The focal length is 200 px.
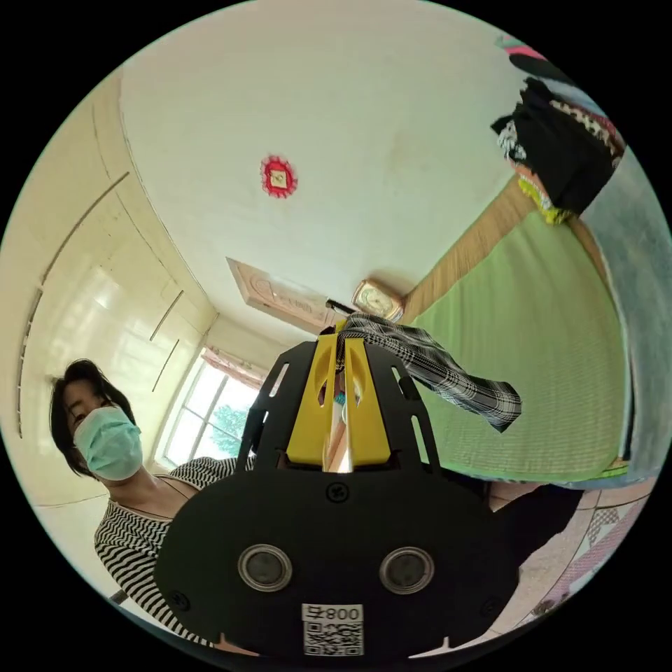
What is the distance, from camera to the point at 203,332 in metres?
3.039

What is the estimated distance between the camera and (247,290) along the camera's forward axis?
7.688ft

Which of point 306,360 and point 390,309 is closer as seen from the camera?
point 306,360

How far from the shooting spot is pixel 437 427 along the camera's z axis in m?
0.537

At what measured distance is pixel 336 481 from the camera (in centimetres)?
4.8

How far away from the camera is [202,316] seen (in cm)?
287.9

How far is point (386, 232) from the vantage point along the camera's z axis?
3.295 feet

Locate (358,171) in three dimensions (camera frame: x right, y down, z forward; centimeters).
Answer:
(8.8, -81.1, 71.9)

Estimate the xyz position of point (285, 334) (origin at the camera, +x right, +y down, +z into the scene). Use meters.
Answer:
(-0.823, -0.115, 2.951)

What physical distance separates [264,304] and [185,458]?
3.169 metres

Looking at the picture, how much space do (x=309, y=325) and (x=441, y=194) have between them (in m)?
2.098

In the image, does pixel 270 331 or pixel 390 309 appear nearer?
pixel 390 309

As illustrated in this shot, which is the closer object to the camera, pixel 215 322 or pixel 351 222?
pixel 351 222

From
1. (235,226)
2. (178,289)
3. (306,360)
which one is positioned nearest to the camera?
(306,360)

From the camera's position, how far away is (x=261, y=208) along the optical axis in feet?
3.512

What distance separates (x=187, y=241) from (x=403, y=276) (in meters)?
2.180

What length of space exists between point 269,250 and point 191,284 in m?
1.867

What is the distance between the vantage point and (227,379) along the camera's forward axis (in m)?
3.138

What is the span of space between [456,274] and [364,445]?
989 millimetres

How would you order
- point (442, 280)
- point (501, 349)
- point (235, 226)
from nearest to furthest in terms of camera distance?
point (501, 349)
point (442, 280)
point (235, 226)

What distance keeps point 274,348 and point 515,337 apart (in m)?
3.302

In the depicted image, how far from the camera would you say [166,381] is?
244.3cm

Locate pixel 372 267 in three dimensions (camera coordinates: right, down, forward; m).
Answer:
(0.228, -0.516, 1.278)
